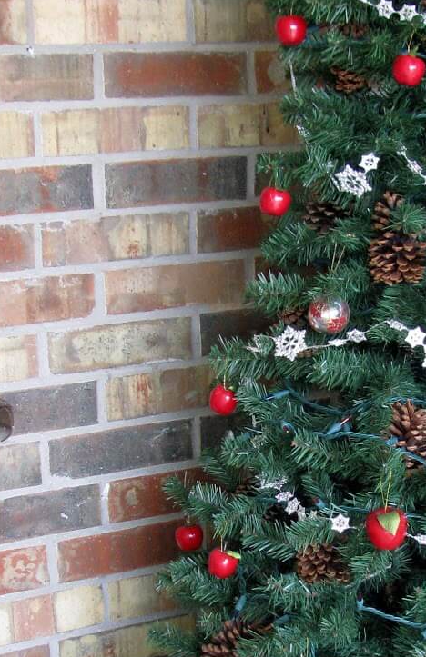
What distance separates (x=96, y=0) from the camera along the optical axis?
7.40 ft

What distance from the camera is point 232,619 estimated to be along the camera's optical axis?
83.2 inches

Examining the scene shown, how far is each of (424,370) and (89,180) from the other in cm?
64

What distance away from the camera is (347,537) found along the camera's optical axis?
1993 mm

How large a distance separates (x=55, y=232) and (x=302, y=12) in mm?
541

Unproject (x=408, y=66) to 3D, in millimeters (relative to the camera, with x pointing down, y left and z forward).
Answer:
(-349, -260, 1883)

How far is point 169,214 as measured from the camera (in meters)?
2.35

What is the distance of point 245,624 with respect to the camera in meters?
2.10

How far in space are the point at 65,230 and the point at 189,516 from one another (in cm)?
50

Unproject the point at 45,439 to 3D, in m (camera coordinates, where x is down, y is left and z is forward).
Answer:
(0.18, 0.27, 2.31)

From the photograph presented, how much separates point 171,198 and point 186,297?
168 mm

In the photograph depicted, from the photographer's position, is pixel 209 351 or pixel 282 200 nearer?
pixel 282 200

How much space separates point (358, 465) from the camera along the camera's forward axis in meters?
2.00

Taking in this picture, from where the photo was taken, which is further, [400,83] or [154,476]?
[154,476]

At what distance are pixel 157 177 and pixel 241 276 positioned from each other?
0.23 metres

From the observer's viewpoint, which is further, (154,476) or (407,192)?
(154,476)

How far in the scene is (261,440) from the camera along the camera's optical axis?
2055 mm

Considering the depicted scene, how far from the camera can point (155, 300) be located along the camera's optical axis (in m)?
2.36

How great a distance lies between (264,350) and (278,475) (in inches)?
7.3

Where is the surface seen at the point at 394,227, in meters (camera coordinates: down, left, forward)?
(-0.14, -0.25, 1.94)

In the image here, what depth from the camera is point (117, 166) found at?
231 cm
